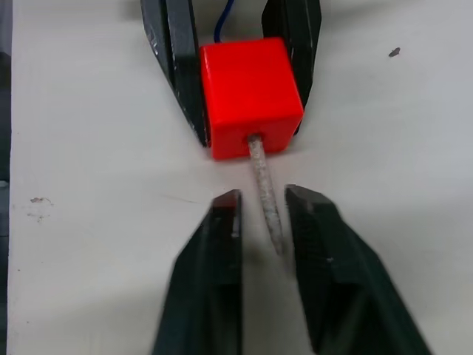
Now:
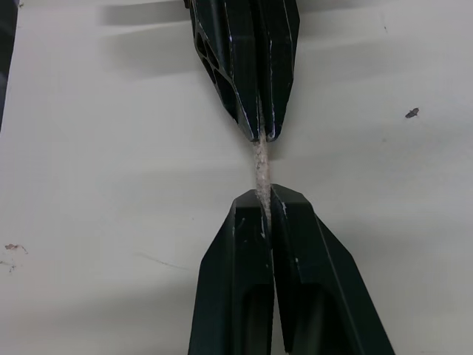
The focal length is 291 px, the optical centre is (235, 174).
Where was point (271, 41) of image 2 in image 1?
moved
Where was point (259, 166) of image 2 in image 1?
moved
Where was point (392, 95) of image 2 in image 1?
[375, 37]
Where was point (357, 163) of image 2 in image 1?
[350, 97]
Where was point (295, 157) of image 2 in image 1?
hidden
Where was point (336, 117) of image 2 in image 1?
[327, 59]
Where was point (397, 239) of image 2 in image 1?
[394, 159]
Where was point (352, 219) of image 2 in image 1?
[352, 145]
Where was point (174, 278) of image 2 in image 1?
[195, 211]
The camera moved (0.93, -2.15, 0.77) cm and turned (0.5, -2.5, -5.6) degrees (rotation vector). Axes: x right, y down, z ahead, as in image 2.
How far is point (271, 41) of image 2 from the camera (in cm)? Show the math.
In image 1: it moved, so can't triangulate
Depth: about 9.0 cm
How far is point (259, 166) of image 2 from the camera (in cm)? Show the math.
In image 1: it moved, so can't triangulate
Depth: about 10.0 cm
